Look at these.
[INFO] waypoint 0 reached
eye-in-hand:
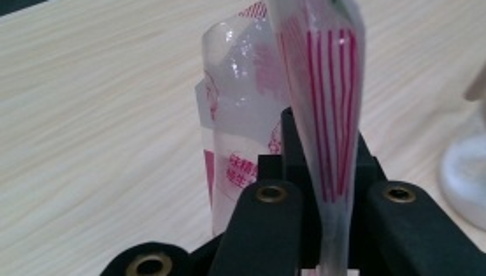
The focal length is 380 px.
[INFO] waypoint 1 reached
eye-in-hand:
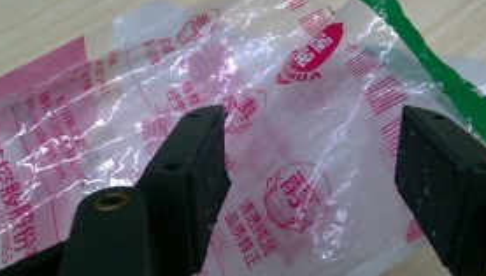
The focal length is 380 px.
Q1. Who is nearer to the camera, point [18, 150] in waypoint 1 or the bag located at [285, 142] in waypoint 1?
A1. The bag located at [285, 142] in waypoint 1 is closer to the camera.

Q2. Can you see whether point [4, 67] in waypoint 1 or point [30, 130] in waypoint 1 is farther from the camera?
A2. Point [4, 67] in waypoint 1, it's more distant.

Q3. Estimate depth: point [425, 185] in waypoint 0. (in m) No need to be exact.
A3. Roughly 0.27m.

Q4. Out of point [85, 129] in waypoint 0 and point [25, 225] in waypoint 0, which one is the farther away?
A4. The farther one is point [85, 129] in waypoint 0.

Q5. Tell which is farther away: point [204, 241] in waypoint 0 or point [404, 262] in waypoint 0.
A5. Point [204, 241] in waypoint 0, it's more distant.

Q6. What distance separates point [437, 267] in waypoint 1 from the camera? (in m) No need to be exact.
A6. I'd say 0.12m.

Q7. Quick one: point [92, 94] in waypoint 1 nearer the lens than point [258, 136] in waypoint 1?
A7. no

